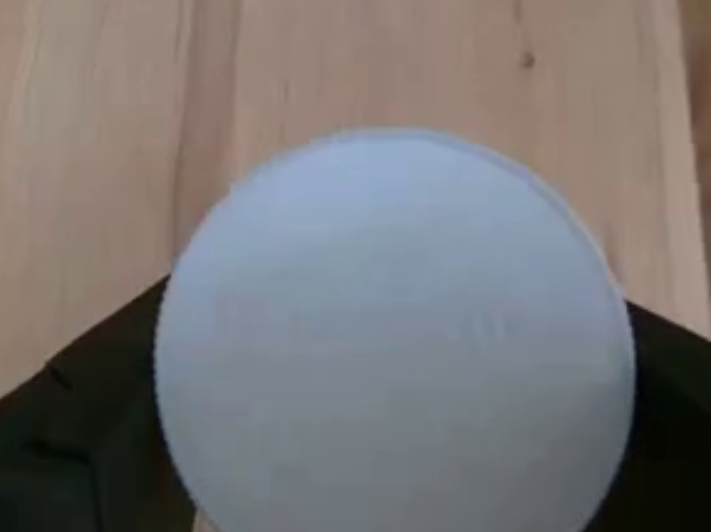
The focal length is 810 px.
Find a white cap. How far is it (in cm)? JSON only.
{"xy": [397, 330], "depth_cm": 7.3}
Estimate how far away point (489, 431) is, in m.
0.070
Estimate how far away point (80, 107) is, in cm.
15.7
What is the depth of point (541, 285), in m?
0.074
